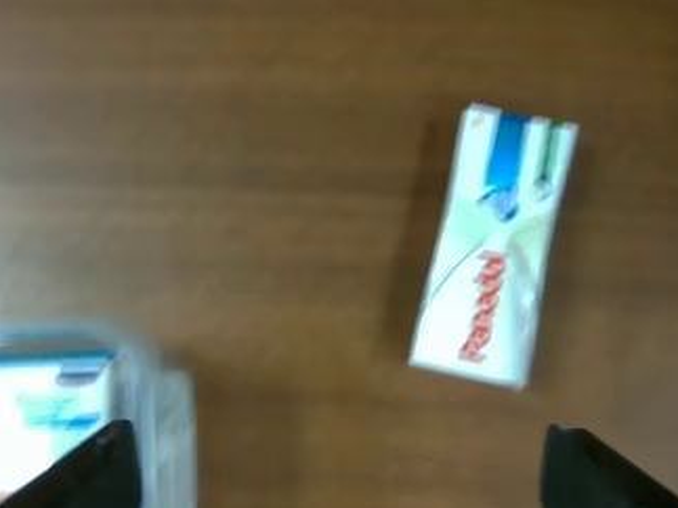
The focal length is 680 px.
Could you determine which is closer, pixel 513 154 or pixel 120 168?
pixel 513 154

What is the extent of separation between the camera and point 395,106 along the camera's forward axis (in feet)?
1.12

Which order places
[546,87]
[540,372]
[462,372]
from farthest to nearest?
1. [546,87]
2. [540,372]
3. [462,372]

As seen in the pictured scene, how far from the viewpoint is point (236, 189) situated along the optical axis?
1.113 ft

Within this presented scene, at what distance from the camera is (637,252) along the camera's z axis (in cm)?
32.4

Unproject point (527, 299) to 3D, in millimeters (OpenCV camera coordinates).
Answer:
(82, 19, 296)

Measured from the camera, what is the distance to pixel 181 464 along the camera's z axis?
315mm

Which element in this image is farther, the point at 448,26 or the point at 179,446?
the point at 448,26

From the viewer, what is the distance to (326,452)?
31.7cm

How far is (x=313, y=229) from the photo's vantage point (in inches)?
13.14

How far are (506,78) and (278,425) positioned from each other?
0.670 feet

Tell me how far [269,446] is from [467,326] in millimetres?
106

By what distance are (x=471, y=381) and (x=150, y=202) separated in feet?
0.58

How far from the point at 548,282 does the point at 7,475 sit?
0.24m

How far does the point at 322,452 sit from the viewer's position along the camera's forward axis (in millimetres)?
317

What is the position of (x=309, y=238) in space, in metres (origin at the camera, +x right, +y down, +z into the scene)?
(-0.014, -0.008, 0.333)

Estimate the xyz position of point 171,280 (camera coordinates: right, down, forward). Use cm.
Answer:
(-8.1, 1.2, 33.4)

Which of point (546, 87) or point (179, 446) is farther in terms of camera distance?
point (546, 87)

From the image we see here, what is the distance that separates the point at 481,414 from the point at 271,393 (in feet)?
0.32

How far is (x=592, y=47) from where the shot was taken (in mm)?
342

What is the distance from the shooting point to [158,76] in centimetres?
35.1

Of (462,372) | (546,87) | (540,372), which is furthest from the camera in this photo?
(546,87)

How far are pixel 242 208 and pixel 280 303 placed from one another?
0.05 metres
